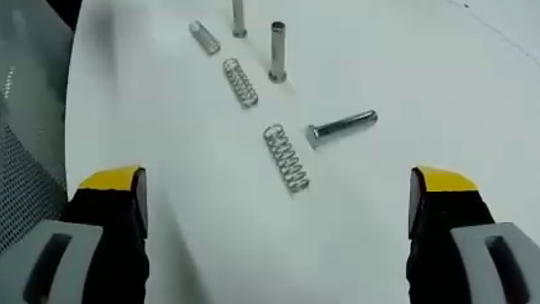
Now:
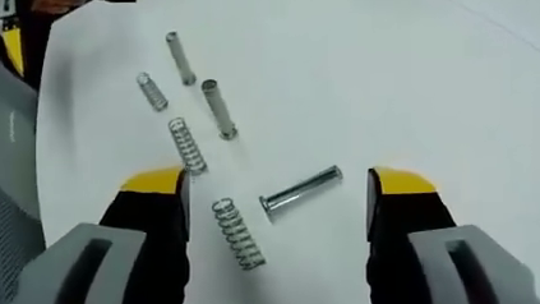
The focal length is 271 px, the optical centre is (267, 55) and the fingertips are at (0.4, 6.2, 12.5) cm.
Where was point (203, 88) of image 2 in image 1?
[273, 27]
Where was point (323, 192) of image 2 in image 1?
[362, 130]
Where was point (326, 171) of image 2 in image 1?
[365, 114]
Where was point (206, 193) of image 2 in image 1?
[257, 122]
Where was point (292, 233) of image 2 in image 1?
[335, 161]
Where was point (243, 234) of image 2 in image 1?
[291, 158]
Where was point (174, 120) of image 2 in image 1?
[228, 60]
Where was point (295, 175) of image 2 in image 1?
[338, 113]
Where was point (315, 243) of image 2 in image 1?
[355, 171]
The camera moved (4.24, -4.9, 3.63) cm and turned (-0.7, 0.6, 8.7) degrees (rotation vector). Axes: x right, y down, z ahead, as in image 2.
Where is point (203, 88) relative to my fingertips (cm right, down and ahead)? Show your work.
Same point in image 1: (273, 27)
Lens distortion: small
Without the rotation = (273, 27) rotated by (0.7, -0.6, -8.7) degrees = (266, 23)
Parallax in y = 23 - 88 = -65 px
Pixels from centre = 23 - 55 = -32 px
Depth = (focal length × move down - pixels from centre × move ahead) / parallax = (271 × (-4.9) - (-32) × 3.63) / (-65) = (-1327.9 - (-116.16)) / (-65) = -1211.74 / (-65) = 18.6 cm
Right of the camera = (x - centre x) × depth / focal length = (203 - 267) × 18.6 / 271 = -4.4 cm
Down from the camera = (y - centre y) × depth / focal length = (88 - 55) × 18.6 / 271 = 2.3 cm
From the fingertips = (right, down, depth) - fingertips = (-4.4, 2.3, 18.6) - (0.4, 6.2, 12.5) = (-4.8, -3.9, 6.1) cm
Is that point where the fingertips would close? no
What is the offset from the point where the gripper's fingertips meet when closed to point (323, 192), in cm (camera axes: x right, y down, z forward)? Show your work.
Same point in image 1: (362, 130)
Lens distortion: too large to triangulate
Estimated depth ≈ 16.9 cm
Right of the camera ≈ 3.9 cm
Down from the camera ≈ 9.5 cm
From the fingertips = (right, down, depth) - fingertips = (3.9, 9.5, 16.9) - (0.4, 6.2, 12.5) = (3.5, 3.3, 4.4) cm
Is that point where the fingertips would close? no
